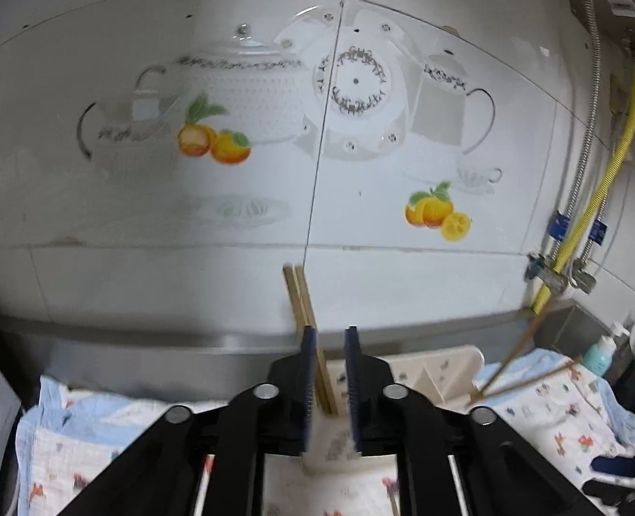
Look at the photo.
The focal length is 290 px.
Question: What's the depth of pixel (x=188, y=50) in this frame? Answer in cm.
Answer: Around 17.8 centimetres.

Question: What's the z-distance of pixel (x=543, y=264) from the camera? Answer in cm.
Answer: Around 36.5 centimetres.

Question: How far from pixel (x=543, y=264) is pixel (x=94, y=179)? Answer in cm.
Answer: Around 60.2 centimetres.

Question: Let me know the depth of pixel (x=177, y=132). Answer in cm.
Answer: Around 20.9 centimetres.

